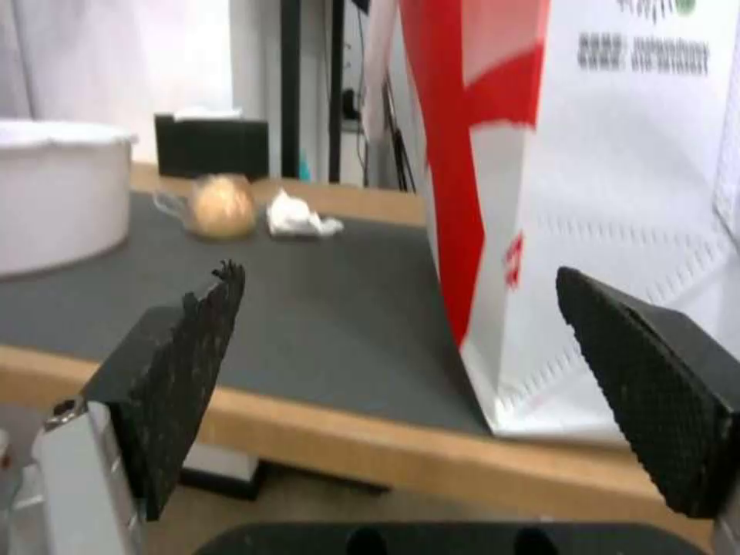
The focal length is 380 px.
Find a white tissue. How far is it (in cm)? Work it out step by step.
Location: (291, 216)
Edge pixels: (268, 207), (322, 236)
Apparent size = √((322 − 268)² + (236 − 207)²) = 61 px
Physical size ≈ 8.1 cm
Distance from the camera = focal length × physical size / apparent size = 380 × 8.1 / 61 = 50.5 cm
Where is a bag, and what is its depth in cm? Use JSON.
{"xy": [582, 124], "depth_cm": 18.4}
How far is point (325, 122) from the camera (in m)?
1.561
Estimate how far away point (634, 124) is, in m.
0.180
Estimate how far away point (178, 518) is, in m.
1.093
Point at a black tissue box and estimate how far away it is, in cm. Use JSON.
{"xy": [193, 147], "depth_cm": 76.7}
